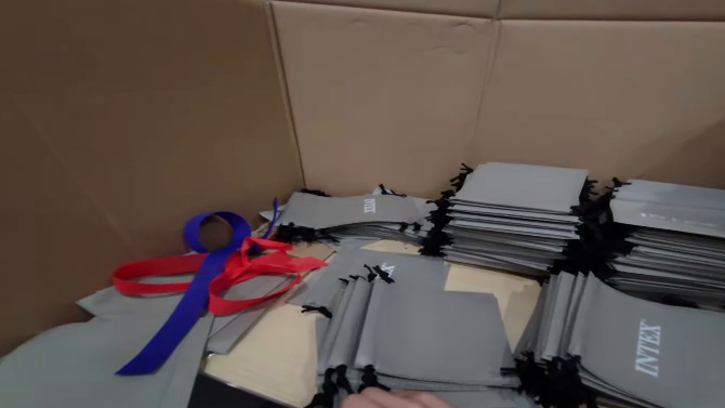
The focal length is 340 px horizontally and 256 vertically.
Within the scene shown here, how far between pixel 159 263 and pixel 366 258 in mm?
278

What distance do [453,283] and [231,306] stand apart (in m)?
0.30

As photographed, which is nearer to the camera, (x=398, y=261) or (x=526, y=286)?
(x=526, y=286)

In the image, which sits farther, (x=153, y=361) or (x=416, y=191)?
(x=416, y=191)

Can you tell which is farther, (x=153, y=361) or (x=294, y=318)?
(x=294, y=318)

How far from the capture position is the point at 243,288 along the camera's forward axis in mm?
485

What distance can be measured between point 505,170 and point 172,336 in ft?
1.86

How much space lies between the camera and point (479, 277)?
1.595 feet

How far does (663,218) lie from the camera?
1.341 feet

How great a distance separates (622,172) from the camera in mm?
576

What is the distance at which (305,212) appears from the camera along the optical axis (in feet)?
2.15

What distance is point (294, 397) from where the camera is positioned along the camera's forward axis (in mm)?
311

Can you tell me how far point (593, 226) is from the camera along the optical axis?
39.1cm

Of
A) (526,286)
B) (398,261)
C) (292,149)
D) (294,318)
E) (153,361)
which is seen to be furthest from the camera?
(292,149)

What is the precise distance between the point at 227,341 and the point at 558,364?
35.4 cm

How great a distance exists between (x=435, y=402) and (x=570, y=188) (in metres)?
0.44

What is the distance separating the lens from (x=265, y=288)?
48.3 cm

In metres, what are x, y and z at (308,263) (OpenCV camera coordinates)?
(-0.081, 0.125, 0.536)

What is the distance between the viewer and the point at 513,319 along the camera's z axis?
1.284 feet

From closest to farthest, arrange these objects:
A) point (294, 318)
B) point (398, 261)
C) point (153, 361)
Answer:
point (153, 361), point (294, 318), point (398, 261)

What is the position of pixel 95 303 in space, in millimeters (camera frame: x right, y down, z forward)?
(-312, 162, 440)

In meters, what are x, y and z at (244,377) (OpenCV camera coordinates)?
(-0.122, 0.240, 0.342)

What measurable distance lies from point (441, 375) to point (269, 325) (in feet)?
0.72
